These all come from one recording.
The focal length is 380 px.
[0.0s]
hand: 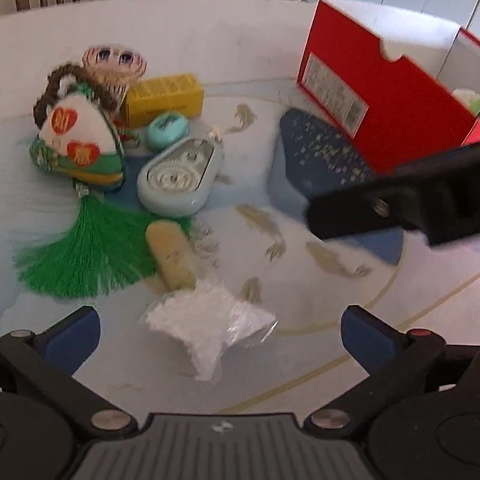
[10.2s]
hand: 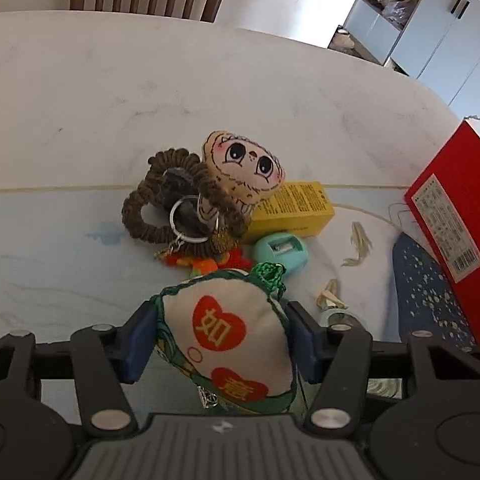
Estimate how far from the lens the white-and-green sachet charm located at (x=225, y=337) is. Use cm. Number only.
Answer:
12.9
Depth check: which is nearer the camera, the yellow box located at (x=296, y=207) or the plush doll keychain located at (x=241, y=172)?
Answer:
plush doll keychain
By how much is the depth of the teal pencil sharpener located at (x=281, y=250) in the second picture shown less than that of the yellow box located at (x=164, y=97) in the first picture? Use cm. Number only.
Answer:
6.1
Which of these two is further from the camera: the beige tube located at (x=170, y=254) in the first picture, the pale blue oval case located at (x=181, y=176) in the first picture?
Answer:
pale blue oval case
